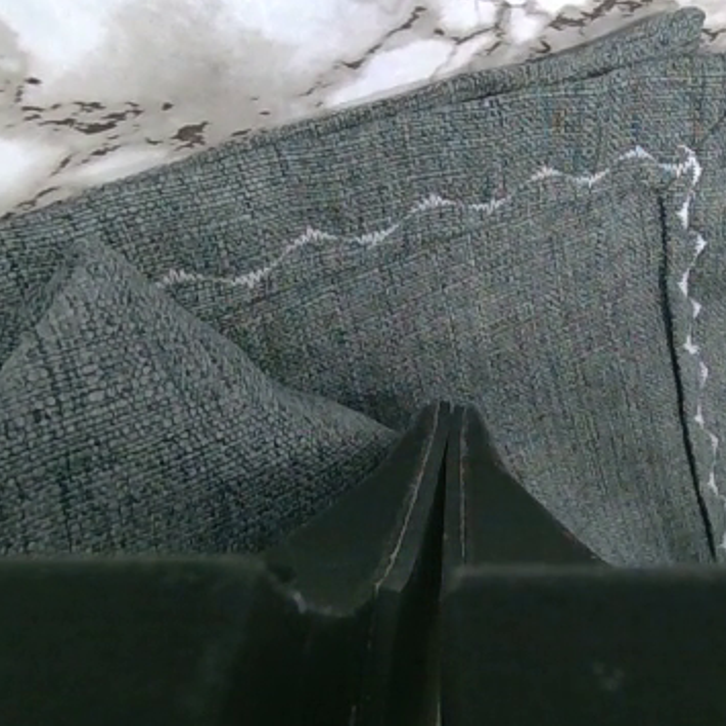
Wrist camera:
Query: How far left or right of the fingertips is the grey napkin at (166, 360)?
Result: 0.041m left
